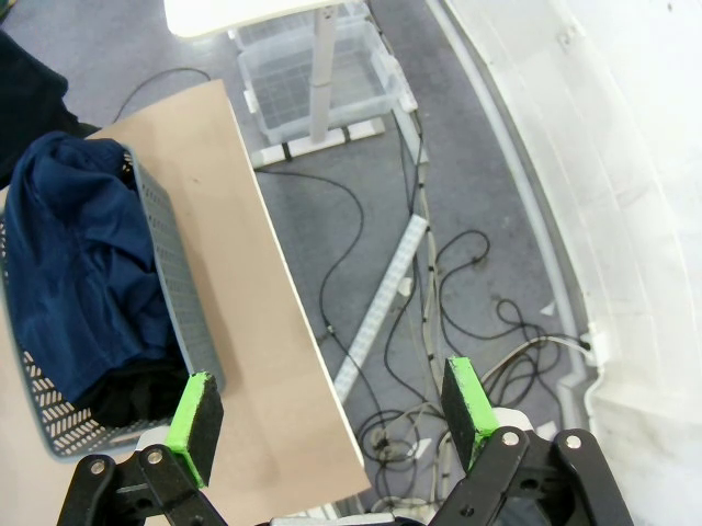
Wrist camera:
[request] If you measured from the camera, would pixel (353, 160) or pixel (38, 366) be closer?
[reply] Pixel (38, 366).
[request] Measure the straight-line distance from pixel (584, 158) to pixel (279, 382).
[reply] 116.9 cm.
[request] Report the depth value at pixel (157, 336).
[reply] 34.5 cm.
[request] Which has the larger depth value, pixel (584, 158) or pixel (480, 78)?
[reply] Pixel (480, 78).
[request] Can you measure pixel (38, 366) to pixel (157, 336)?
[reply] 16.5 cm.
